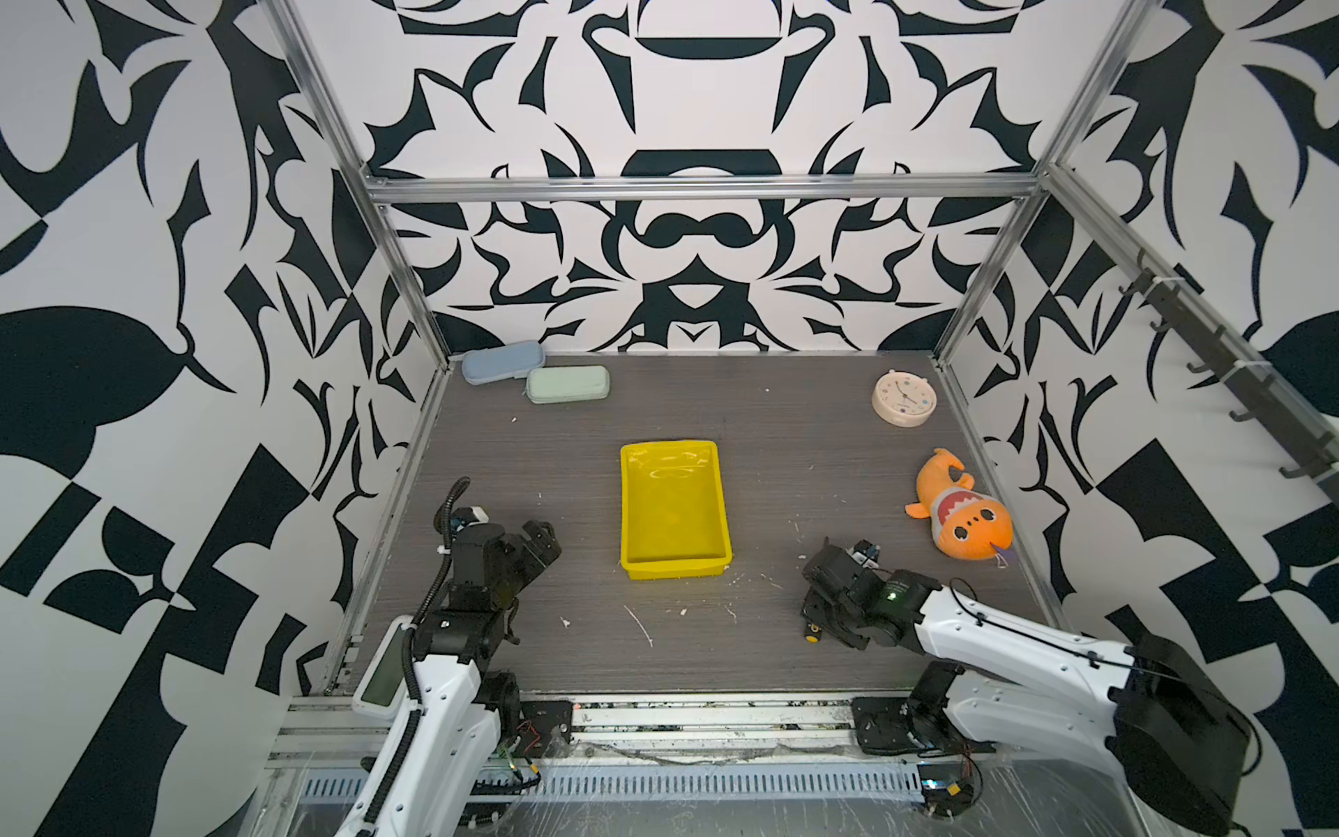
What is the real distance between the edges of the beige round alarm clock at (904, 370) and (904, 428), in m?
0.140
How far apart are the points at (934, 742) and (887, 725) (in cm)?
9.6
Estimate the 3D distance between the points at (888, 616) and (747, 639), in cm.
29.8
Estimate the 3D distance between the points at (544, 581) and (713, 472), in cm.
34.6
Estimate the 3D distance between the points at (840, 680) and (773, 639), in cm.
11.1
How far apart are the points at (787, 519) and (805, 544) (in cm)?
5.5
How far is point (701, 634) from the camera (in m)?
0.845
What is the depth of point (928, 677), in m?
0.689
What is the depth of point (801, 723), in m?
0.768
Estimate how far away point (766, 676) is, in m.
0.804
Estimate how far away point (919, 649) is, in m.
0.590
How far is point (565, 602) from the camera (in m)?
0.876
